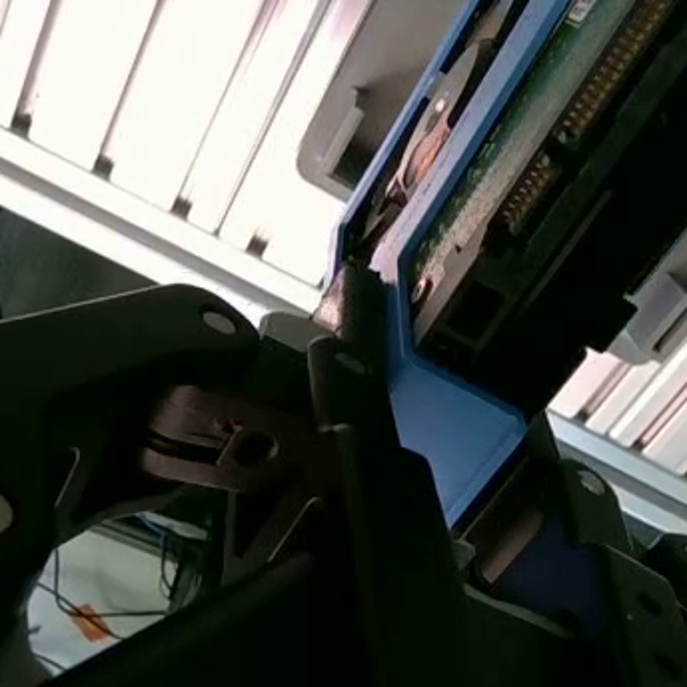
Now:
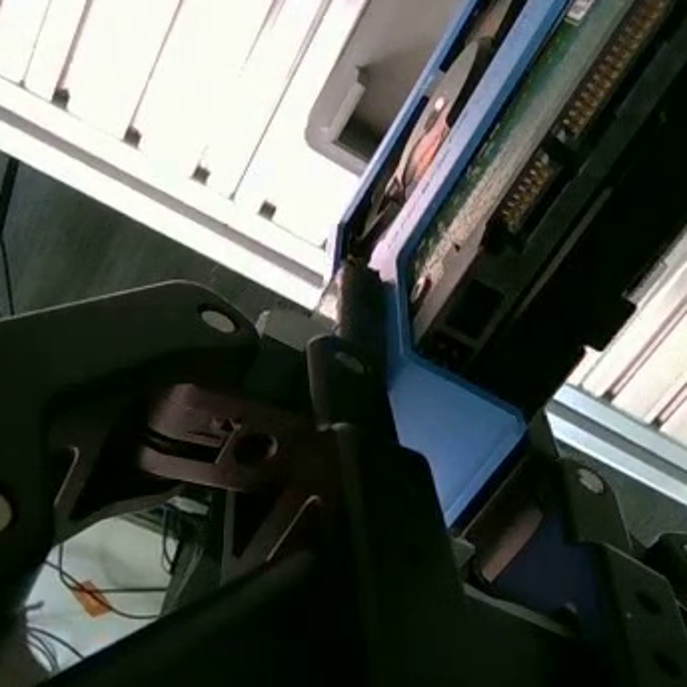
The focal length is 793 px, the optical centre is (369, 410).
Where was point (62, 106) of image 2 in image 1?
[23, 134]
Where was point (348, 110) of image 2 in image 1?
[345, 138]
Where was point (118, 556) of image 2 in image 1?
[116, 579]
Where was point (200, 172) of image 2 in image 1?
[180, 205]
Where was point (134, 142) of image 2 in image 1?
[106, 173]
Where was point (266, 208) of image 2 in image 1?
[255, 245]
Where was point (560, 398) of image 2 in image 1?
[579, 441]
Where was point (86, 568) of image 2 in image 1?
[84, 591]
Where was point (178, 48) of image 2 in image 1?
[152, 69]
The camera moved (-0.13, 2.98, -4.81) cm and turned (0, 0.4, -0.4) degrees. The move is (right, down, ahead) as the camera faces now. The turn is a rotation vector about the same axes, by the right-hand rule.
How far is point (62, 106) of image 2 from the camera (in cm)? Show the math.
Same point in image 1: (23, 134)
Lens distortion: small
Corrected for the turn = (23, 134) rotated by (0, -0.4, 0.4) degrees = (18, 131)
Parallax in x = 18 − 62 = -44 px
Pixels from centre = 18 − 369 = -351 px
Depth = (focal length × move right − pixels from centre × move ahead) ÷ parallax = (793 × (-0.13) − (-351) × (-4.81)) ÷ (-44) = (-103.09 − 1688.31) ÷ (-44) = -1791.4 ÷ (-44) = 40.7 cm
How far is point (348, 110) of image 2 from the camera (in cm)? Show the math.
Same point in image 1: (345, 138)
Lens distortion: small
Corrected for the turn = (345, 138) rotated by (0, -0.4, 0.4) degrees = (341, 138)
Parallax in y = 138 − 110 = 28 px
Pixels from centre = 138 − 410 = -272 px
Depth = (focal length × move down − pixels from centre × move ahead) ÷ parallax = (793 × 2.98 − (-272) × (-4.81)) ÷ 28 = (2363.14 − 1308.32) ÷ 28 = 1054.82 ÷ 28 = 37.7 cm
